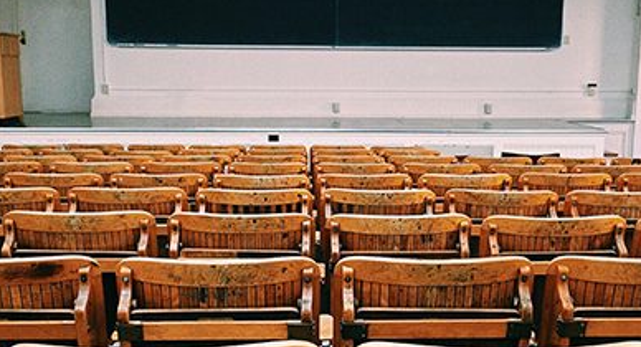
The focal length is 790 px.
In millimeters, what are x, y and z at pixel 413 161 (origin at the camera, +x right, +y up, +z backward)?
(661, 88, -5601)

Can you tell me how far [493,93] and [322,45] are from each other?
2.41 metres

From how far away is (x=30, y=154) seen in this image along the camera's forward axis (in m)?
5.95

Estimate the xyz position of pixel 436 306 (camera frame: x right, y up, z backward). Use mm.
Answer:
(332, -379, -2235)

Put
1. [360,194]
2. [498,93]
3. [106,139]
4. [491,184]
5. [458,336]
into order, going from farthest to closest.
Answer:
[498,93], [106,139], [491,184], [360,194], [458,336]

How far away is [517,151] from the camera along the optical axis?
29.9 ft

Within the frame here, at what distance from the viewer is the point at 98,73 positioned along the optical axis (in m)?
10.7

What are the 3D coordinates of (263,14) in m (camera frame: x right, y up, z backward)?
(-0.75, 2.11, -10.70)

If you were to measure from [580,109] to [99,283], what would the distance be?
952cm

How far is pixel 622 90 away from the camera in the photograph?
10.8m

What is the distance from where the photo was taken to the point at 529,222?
284 cm

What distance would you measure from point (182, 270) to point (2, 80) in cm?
769

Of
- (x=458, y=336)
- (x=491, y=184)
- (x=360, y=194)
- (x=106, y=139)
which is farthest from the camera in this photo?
(x=106, y=139)

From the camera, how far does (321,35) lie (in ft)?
35.3

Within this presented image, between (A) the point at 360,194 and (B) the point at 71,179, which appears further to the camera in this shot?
(B) the point at 71,179

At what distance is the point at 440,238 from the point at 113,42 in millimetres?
8585

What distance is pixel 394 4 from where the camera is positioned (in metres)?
10.7

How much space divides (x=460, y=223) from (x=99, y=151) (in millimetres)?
4115

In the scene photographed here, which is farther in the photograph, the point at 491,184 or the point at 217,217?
the point at 491,184

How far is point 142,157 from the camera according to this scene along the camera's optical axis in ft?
18.5

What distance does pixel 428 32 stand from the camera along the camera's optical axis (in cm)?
1077

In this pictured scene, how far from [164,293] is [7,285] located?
43cm

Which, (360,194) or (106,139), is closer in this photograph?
(360,194)
